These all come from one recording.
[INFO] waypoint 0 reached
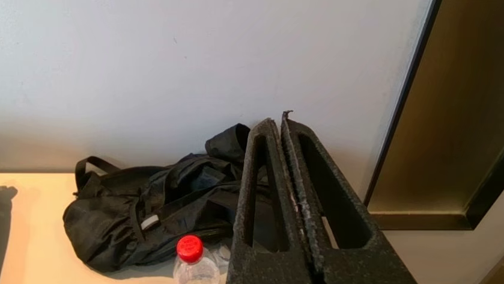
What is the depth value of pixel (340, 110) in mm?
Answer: Estimated at 721 millimetres.
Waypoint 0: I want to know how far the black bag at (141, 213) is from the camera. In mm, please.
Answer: Roughly 665 millimetres from the viewpoint.
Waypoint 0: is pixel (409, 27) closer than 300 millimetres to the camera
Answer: No.
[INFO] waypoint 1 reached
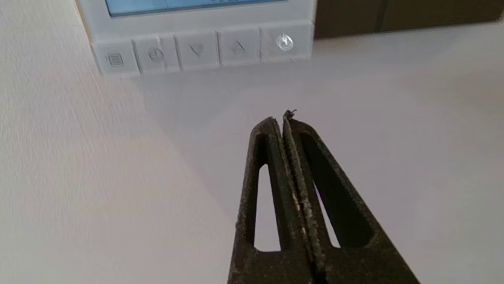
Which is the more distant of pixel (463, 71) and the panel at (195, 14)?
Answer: Farther: pixel (463, 71)
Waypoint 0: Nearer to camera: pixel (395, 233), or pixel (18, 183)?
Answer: It looks like pixel (18, 183) is nearer.
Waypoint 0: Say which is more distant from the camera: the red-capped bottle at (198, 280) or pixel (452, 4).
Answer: Pixel (452, 4) is the more distant one.
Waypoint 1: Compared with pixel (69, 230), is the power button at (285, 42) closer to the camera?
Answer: Yes.
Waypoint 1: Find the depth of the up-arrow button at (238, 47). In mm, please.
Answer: The camera is 163 millimetres from the up-arrow button at (238, 47).
